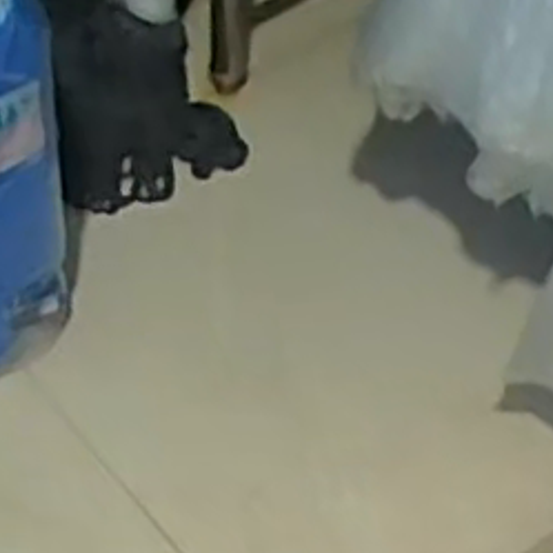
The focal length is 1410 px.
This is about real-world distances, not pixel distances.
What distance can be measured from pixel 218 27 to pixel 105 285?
0.330 metres

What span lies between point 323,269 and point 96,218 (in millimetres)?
230

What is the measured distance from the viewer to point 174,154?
142.3 cm

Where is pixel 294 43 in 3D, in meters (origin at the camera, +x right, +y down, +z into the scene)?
(0.019, -0.251, 1.536)

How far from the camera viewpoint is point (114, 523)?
1.167m

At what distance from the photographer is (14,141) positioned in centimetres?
106.6

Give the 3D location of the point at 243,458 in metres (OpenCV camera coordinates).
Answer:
(-0.030, 0.164, 1.259)

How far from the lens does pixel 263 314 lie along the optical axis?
136.9 centimetres

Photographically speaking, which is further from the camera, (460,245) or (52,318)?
(460,245)

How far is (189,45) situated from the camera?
149.9 centimetres

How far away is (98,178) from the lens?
1392 millimetres

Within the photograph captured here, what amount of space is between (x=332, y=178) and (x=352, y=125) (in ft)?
0.207

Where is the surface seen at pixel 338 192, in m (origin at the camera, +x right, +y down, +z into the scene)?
(0.063, -0.085, 1.442)

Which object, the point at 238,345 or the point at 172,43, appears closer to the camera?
the point at 238,345

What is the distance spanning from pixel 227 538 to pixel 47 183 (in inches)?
13.07

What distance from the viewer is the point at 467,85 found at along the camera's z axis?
1.043m

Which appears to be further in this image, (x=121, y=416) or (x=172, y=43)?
(x=172, y=43)

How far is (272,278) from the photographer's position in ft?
4.582

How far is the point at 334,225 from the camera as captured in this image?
142.7 cm

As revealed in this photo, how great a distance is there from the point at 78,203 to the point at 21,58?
374 millimetres

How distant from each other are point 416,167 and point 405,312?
14.3cm
